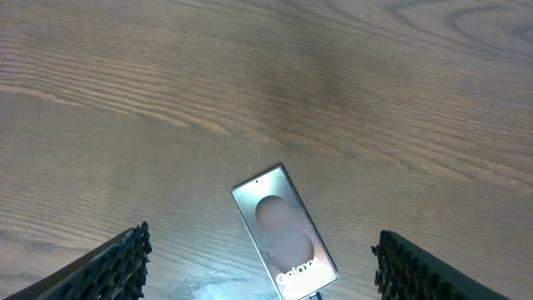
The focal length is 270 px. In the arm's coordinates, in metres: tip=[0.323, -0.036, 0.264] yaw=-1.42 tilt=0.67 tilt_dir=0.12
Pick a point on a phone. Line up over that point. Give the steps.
Phone: at (296, 259)
Where the gripper would land: (262, 218)
Gap right in the picture ~ 0.046 m
Gap up in the picture ~ -0.052 m
Picture right, in the arm's axes = (cos(yaw), sin(yaw)) = (cos(-1.42), sin(-1.42)) = (0.150, -0.989)
Picture up, in the arm's axes = (-sin(yaw), cos(yaw)) = (0.989, 0.150)
Move = gap right * picture right + gap up * picture up = 0.046 * (0.150, -0.989) + (-0.052) * (0.989, 0.150) = (-0.045, -0.053) m
Goal = tip + move = (0.323, -0.036) + (-0.045, -0.053) = (0.278, -0.089) m
Distance to move = sqrt((-0.045)**2 + (-0.053)**2) = 0.070 m
Lined up to begin with (within 0.02 m)? 0.070 >= 0.02, so no
